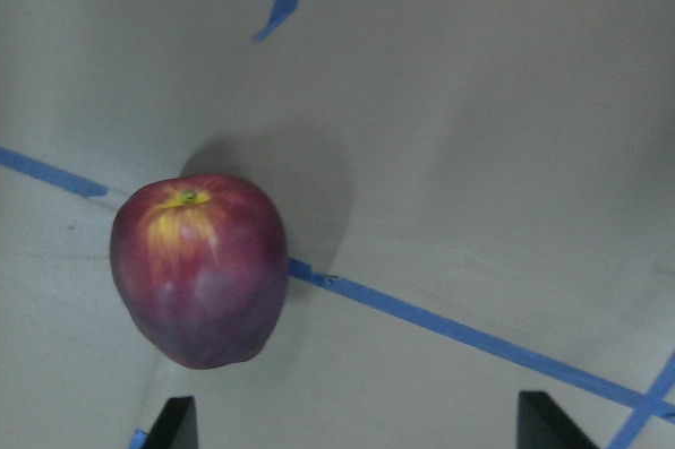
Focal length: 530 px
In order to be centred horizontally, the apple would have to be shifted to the right.
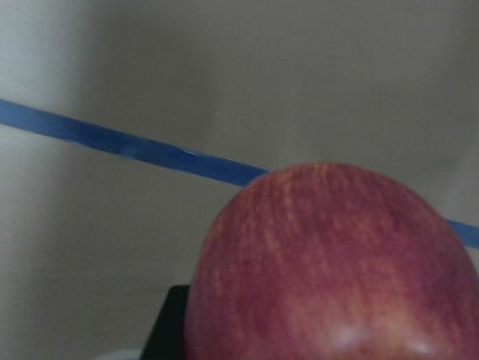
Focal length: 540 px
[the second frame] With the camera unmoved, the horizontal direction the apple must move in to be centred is left.
